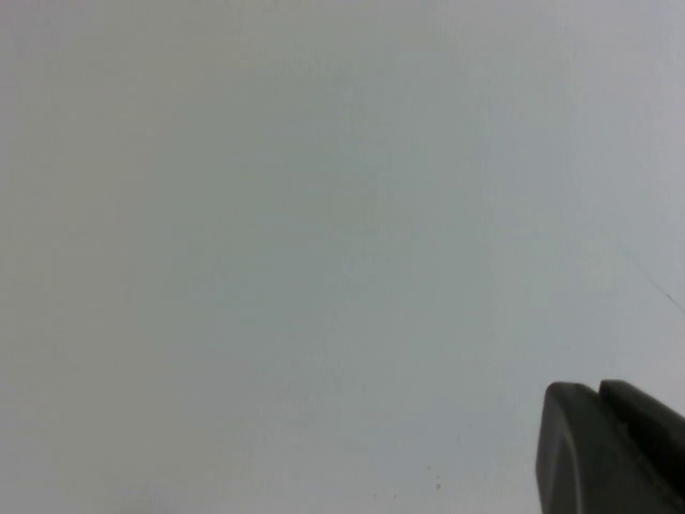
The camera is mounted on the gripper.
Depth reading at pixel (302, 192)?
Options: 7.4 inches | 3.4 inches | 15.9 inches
15.9 inches
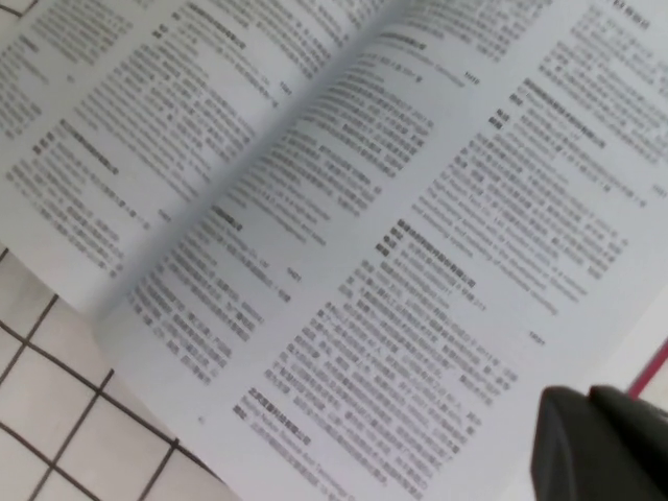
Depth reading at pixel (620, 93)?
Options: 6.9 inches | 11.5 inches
11.5 inches
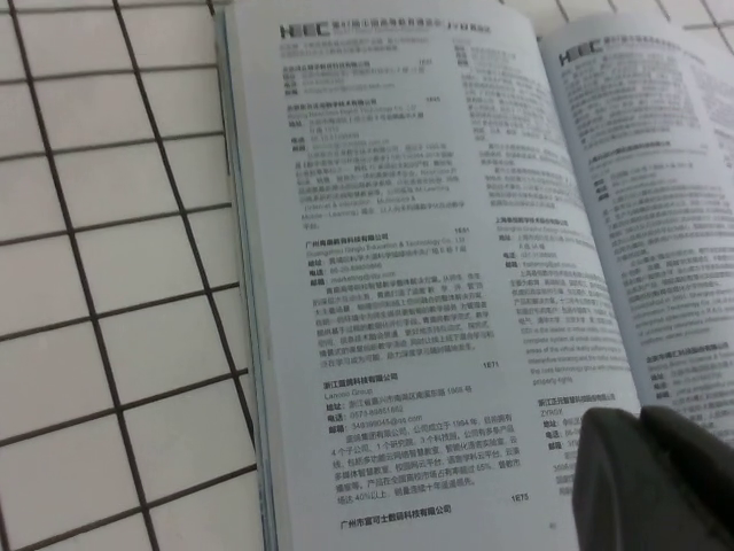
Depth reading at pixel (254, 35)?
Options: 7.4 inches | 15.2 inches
15.2 inches
